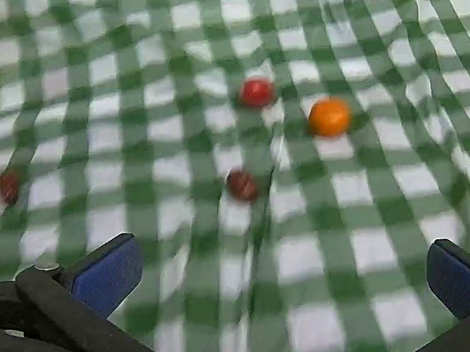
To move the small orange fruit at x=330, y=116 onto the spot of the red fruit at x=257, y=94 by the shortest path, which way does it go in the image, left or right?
Left.

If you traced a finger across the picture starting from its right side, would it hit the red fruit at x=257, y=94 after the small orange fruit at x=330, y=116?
Yes.

